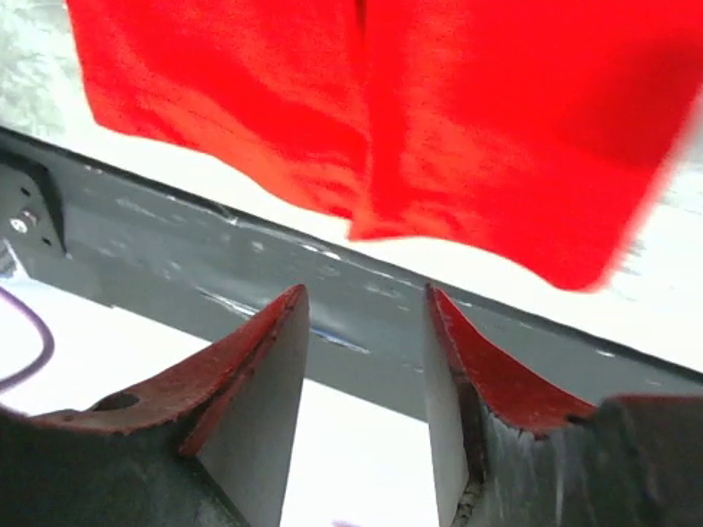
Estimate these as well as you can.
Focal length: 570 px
Need the farther of the spot at (446, 368) and the spot at (517, 195) from the camera.
=> spot at (517, 195)
Which one is closer up, the spot at (684, 249) or the spot at (178, 332)?
=> spot at (684, 249)
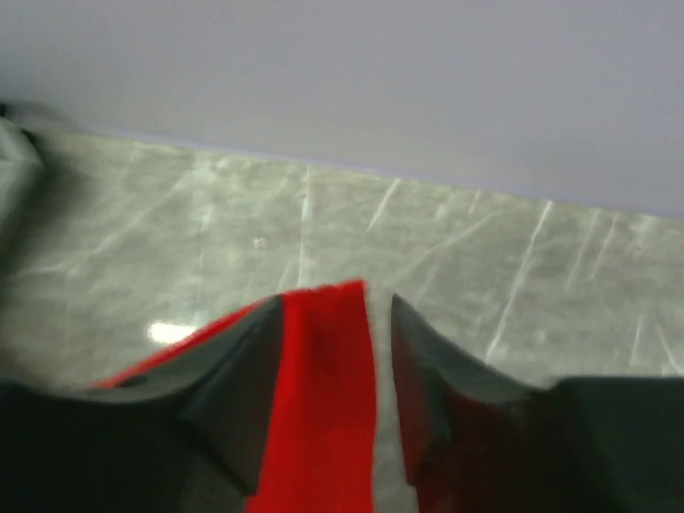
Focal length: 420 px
Need the farther of the spot at (299, 154) and the spot at (473, 18) from the camera.
=> spot at (299, 154)
Which one is closer up, the spot at (516, 281) or the spot at (251, 451)?
=> spot at (251, 451)
